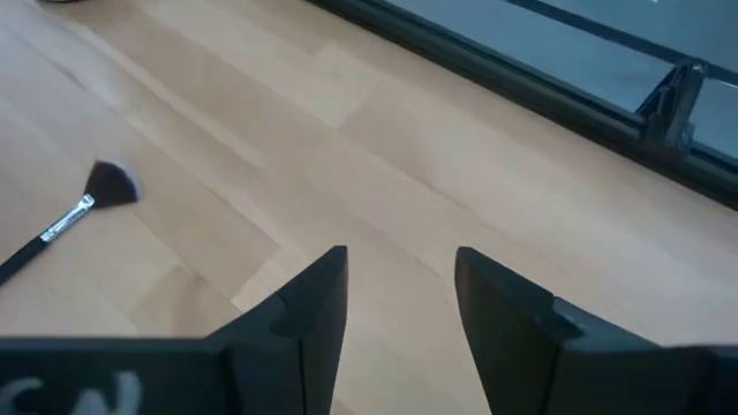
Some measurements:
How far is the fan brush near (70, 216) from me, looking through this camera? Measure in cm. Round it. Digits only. 27
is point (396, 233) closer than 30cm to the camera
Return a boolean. True
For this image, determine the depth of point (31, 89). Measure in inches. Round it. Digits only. 13
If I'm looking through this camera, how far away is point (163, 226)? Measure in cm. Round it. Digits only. 26
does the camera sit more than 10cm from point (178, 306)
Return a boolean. True
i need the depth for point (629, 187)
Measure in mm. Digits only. 255
